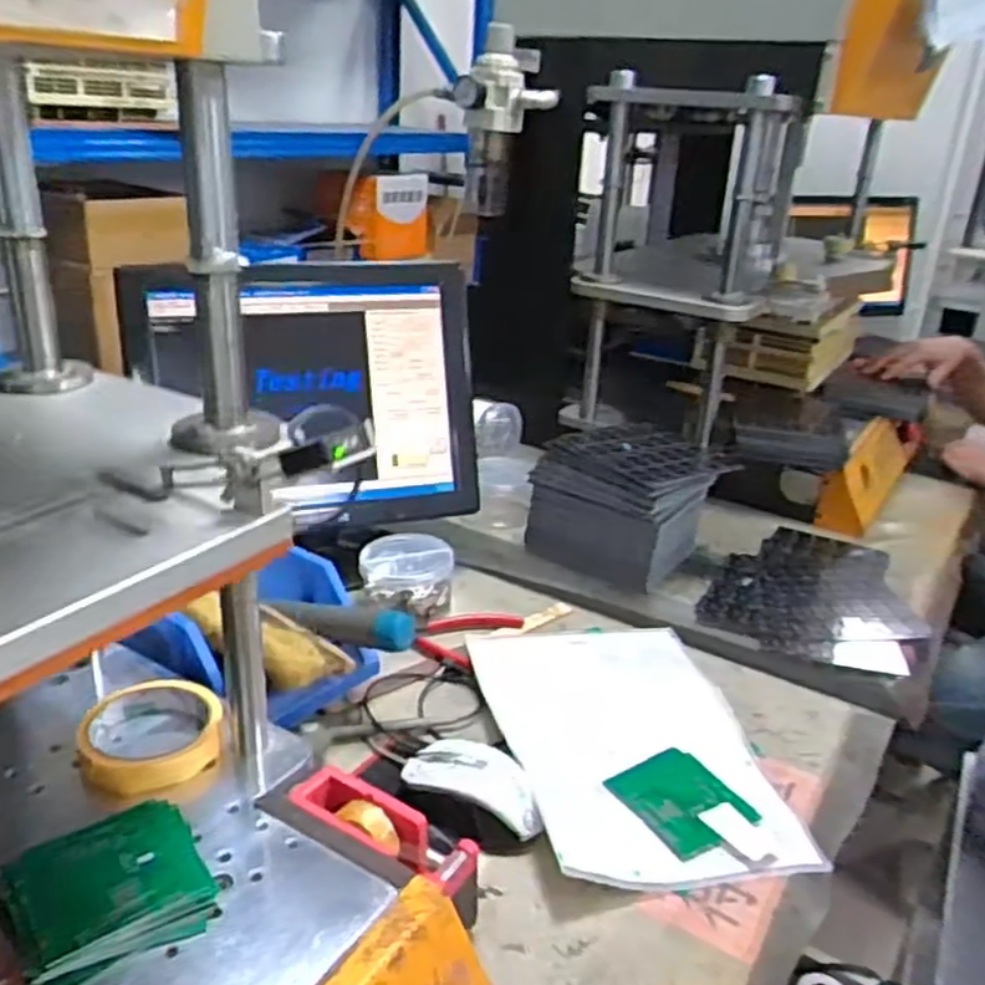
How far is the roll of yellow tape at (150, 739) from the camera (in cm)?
59.7
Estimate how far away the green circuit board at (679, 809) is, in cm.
68.6
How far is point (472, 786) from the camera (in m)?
0.642
